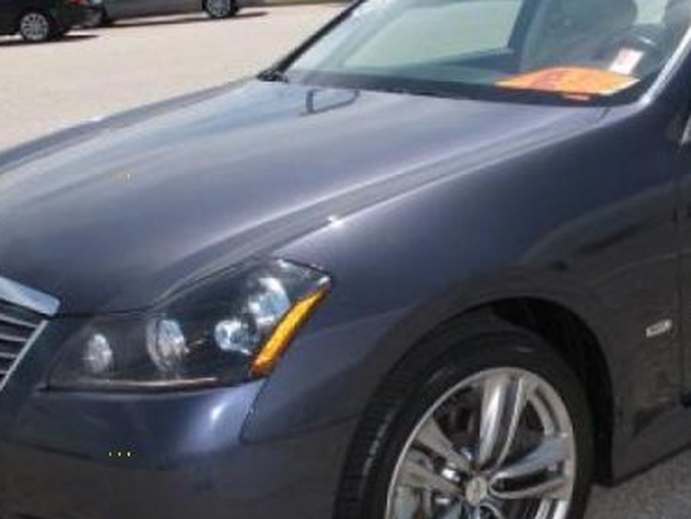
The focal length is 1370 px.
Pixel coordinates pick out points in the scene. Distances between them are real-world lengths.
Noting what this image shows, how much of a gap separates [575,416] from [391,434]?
624 mm

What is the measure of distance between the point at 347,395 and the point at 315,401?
0.08 metres

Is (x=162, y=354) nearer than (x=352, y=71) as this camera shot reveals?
Yes

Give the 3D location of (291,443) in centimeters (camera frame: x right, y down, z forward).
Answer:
(-11, 38, 281)

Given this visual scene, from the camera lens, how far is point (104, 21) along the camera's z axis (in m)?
29.4

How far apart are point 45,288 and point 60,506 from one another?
495 millimetres

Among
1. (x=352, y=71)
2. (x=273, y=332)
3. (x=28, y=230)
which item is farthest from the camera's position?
(x=352, y=71)

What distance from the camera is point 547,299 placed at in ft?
10.7

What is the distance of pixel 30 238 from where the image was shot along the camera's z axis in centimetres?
333

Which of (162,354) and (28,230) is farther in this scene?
(28,230)

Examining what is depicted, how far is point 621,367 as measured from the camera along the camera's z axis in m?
3.45

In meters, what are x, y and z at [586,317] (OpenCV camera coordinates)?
(0.59, 0.14, 3.34)

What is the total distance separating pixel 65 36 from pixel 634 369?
24.3 metres

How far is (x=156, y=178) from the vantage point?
355cm

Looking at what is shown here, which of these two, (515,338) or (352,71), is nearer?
(515,338)

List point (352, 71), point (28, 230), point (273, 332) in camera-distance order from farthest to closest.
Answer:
point (352, 71), point (28, 230), point (273, 332)

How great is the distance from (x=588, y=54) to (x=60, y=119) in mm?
9699

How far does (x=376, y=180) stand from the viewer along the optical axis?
3247 mm

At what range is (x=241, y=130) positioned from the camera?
154 inches

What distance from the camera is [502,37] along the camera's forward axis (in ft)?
14.3

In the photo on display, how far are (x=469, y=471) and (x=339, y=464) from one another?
0.44m

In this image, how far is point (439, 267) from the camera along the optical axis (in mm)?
3040

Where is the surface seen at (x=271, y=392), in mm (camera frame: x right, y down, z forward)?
(-151, 271, 2807)
